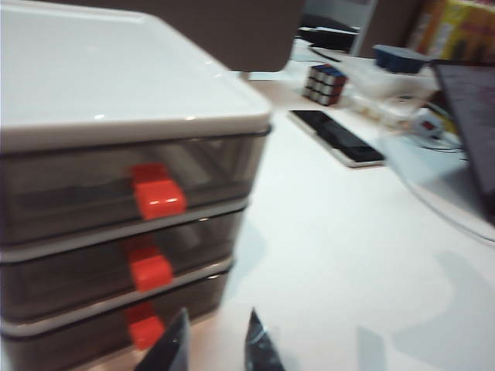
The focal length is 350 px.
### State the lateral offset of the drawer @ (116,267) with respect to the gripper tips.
60 millimeters to the left

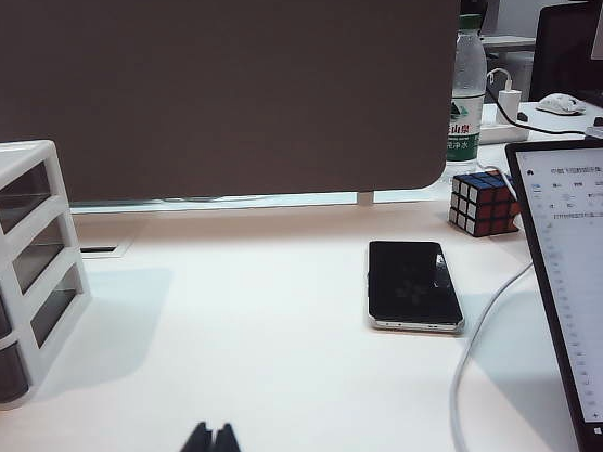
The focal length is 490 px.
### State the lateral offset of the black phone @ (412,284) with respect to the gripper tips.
143 millimeters to the right

